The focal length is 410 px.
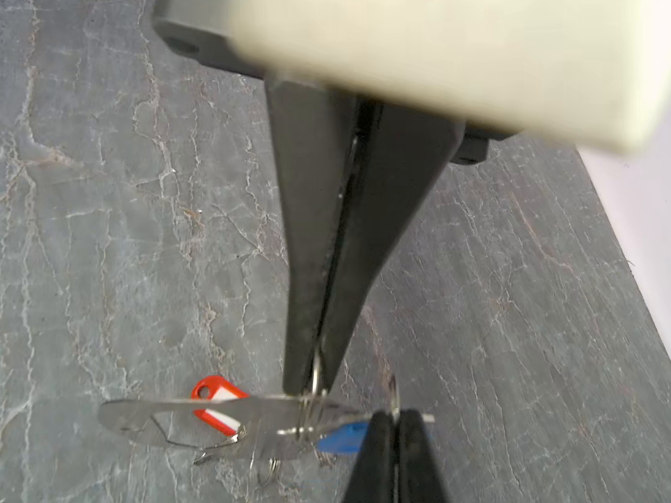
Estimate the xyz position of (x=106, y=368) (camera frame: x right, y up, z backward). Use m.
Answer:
(-0.121, -0.057, -0.253)

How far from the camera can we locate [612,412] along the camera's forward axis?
1.315ft

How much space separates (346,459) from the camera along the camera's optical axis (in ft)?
0.93

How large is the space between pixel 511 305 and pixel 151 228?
31.9 centimetres

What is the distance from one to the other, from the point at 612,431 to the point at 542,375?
0.303 ft

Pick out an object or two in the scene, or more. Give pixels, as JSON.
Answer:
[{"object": "blue tag", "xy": [339, 437]}]

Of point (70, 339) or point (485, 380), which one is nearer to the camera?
point (70, 339)

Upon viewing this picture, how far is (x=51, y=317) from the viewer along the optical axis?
0.824ft

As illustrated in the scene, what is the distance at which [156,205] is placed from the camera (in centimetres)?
29.5

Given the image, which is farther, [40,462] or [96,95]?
[96,95]

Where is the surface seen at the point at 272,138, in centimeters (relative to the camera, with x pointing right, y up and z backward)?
(-1.3, 2.4, -9.3)

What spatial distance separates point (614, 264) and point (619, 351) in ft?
0.39

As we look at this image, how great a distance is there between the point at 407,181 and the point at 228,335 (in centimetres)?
21.5

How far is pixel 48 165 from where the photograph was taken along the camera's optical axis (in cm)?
27.8

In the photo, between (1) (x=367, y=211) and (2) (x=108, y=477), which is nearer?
(1) (x=367, y=211)

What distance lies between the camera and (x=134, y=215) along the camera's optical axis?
11.33 inches

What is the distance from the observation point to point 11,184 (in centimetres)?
26.7

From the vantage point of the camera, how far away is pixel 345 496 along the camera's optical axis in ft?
0.25
